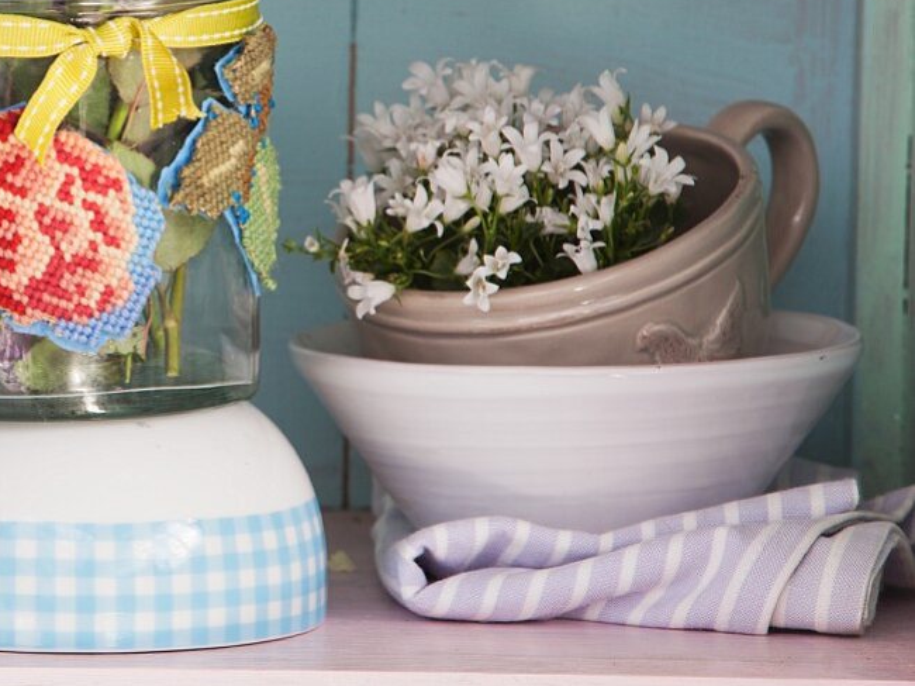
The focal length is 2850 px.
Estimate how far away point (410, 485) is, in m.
0.906
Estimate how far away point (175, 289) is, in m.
0.849
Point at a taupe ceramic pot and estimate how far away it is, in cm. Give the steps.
Position in the image: (651, 285)
Opposite edges: (366, 354), (818, 189)
Apparent size = √((818 − 366)² + (354 − 189)²) = 481 px
Physical size ≈ 15.0 cm
Distance = focal length × physical size ÷ apparent size = 2850 × 15.0 ÷ 481 = 88.9 cm
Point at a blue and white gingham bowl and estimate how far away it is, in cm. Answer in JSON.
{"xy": [69, 533], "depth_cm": 82.5}
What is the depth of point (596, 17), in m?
1.036
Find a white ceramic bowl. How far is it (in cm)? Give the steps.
Position in the image: (579, 424)
Opposite edges: (346, 434), (821, 416)
Apparent size = √((821 − 346)² + (434 − 416)²) = 475 px
Physical size ≈ 14.7 cm
Distance = focal length × physical size ÷ apparent size = 2850 × 14.7 ÷ 475 = 88.2 cm
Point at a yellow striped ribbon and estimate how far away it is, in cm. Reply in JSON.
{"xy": [61, 50], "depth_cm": 81.9}
